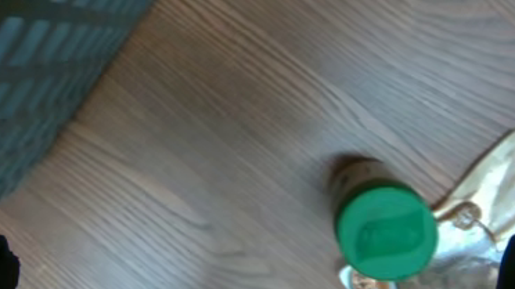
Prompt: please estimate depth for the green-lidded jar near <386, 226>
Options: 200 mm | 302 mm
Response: 302 mm

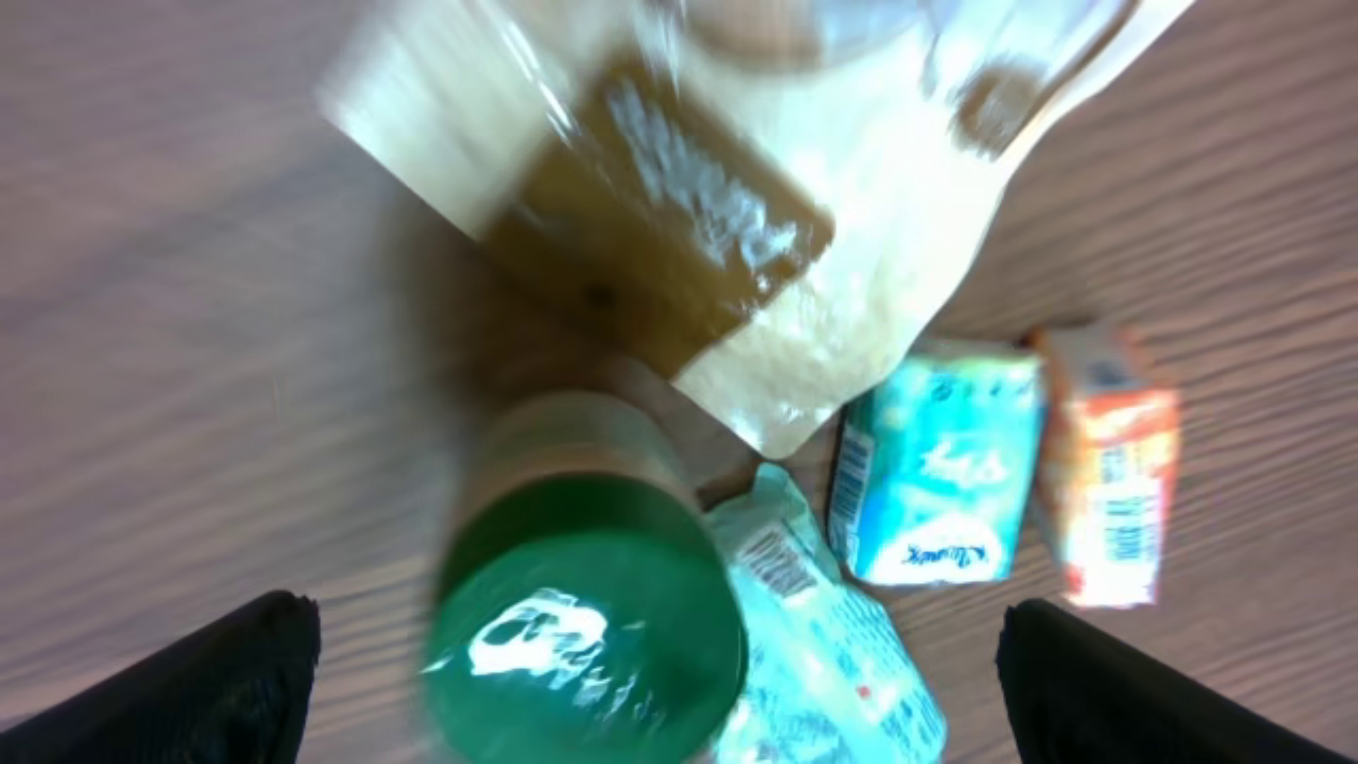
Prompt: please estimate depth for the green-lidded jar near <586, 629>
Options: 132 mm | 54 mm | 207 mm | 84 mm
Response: 132 mm

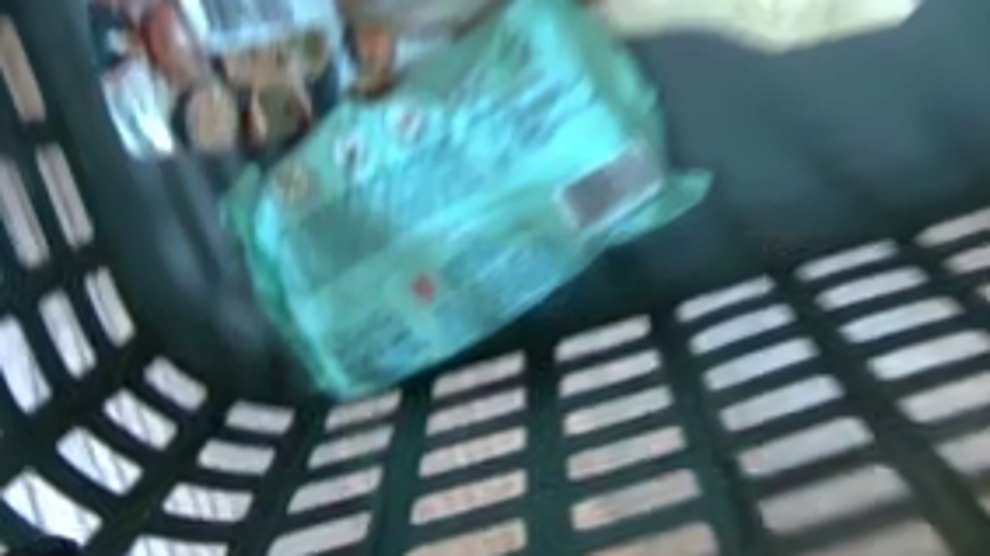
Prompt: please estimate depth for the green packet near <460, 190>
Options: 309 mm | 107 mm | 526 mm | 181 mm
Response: 309 mm

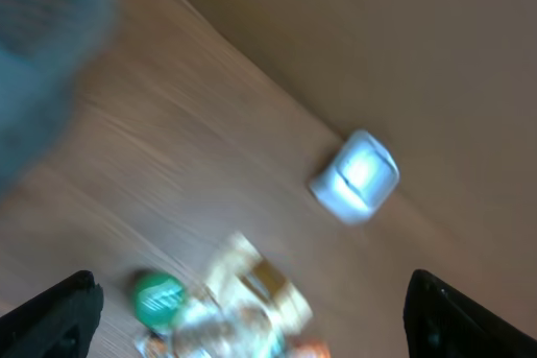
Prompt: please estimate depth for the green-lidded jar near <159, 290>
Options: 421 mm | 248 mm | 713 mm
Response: 421 mm

